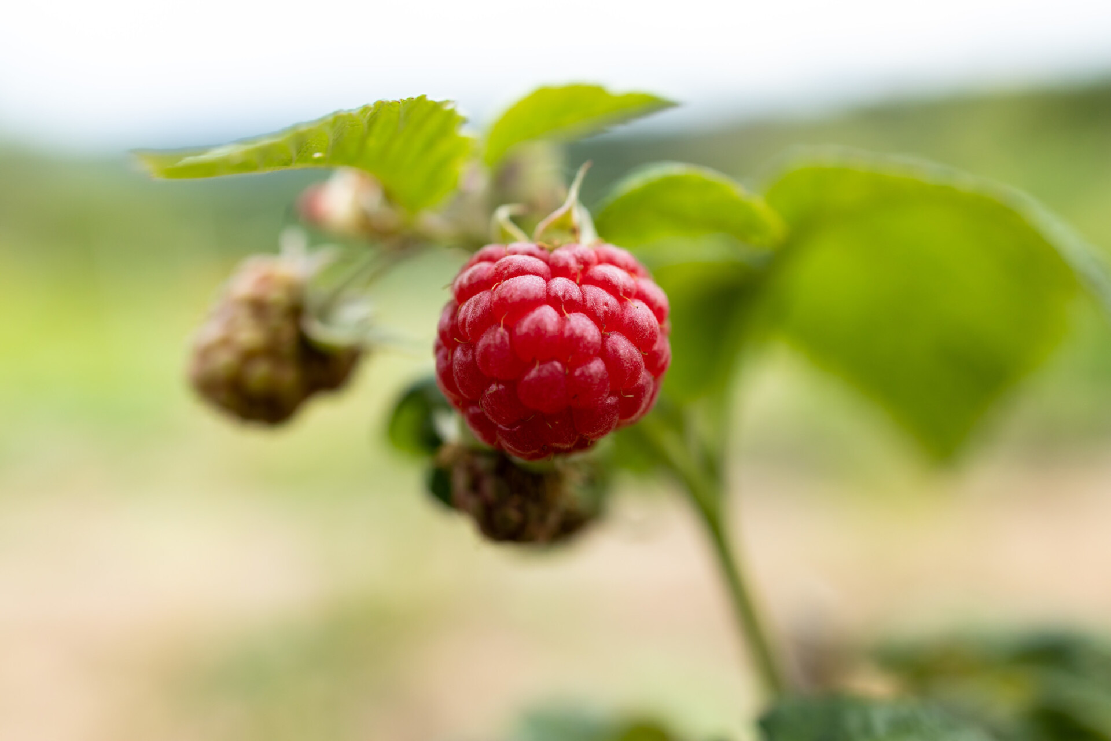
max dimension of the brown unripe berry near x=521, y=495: 14 millimeters.
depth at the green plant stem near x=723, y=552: 132 millimeters.
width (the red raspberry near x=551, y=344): 18 millimeters.
